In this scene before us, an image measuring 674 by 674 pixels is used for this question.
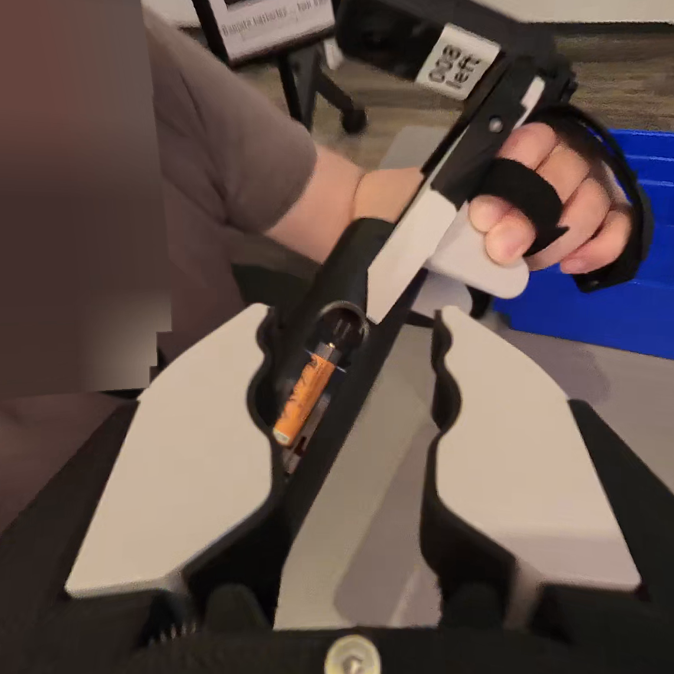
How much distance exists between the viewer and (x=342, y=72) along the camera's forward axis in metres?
2.517

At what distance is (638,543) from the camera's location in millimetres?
65

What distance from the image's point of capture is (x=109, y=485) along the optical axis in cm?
7.8

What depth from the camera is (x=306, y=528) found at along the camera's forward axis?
1.272 ft

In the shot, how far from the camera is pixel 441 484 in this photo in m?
0.075

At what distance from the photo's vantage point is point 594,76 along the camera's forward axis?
2.092 metres

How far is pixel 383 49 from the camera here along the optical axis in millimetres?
242

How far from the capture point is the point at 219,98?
40.0 cm

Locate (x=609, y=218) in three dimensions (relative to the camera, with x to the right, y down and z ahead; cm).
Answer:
(13.4, -5.8, 22.3)

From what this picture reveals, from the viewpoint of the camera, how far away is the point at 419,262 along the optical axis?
7.32 inches

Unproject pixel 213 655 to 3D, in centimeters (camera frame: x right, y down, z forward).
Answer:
(-1.3, 3.4, 5.2)
